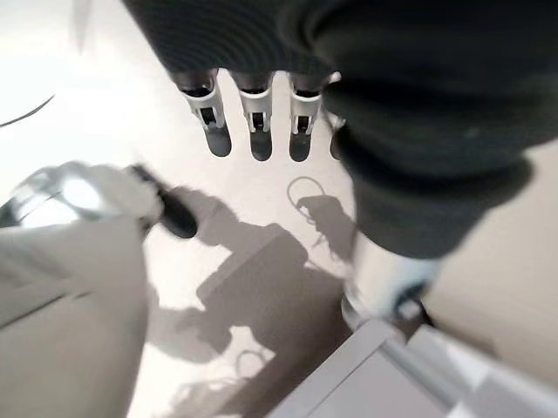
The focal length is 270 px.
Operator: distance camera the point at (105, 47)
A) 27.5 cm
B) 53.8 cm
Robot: B
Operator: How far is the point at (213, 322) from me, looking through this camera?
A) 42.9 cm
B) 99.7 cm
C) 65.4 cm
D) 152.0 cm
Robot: C
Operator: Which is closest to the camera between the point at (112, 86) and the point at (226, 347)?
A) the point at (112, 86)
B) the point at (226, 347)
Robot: A
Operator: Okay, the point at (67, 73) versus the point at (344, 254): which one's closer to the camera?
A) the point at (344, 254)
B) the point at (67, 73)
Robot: B
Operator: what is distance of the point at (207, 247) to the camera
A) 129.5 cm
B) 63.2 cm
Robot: B
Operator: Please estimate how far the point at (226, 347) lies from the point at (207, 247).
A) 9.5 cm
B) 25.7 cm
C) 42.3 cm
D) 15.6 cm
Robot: B
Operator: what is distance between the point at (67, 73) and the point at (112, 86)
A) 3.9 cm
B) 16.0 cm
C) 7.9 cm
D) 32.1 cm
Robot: C
